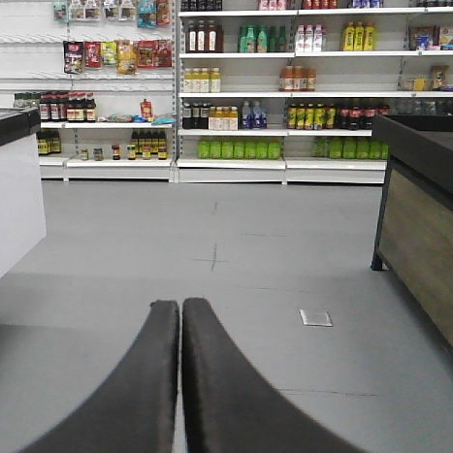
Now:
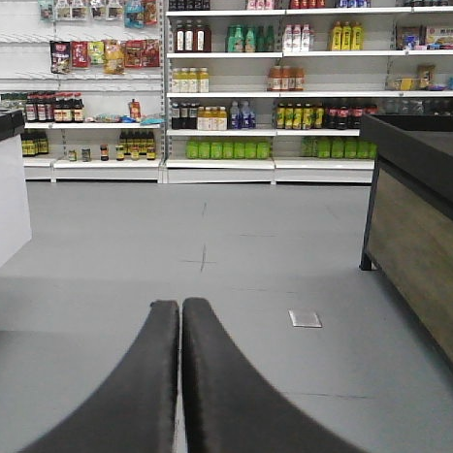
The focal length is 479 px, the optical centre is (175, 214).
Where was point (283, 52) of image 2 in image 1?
[295, 53]
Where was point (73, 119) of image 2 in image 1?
[85, 119]
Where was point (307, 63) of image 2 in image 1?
[320, 63]
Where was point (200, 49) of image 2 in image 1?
[212, 50]
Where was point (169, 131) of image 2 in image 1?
[180, 131]
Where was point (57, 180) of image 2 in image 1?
[70, 179]
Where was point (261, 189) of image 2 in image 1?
[272, 189]
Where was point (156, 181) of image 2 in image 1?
[167, 181]
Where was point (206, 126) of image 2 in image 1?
[217, 126]
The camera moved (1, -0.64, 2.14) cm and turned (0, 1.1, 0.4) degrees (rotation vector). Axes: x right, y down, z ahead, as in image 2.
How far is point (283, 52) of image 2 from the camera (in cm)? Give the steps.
Same point in image 1: (295, 53)
Lens distortion: small
With the camera's turn undone = (295, 53) rotated by (0, -1.1, -0.4) degrees = (284, 53)
Disparity in x = 284 − 283 = 1 px, too small to triangulate
Estimated depth ≈ 366.6 cm
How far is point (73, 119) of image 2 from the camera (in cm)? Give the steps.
Same point in image 1: (85, 119)
Lens distortion: small
With the camera's turn undone = (85, 119) rotated by (0, -1.1, -0.4) degrees = (75, 119)
Disparity in x = 75 − 73 = 2 px, too small to triangulate
Estimated depth ≈ 398.4 cm
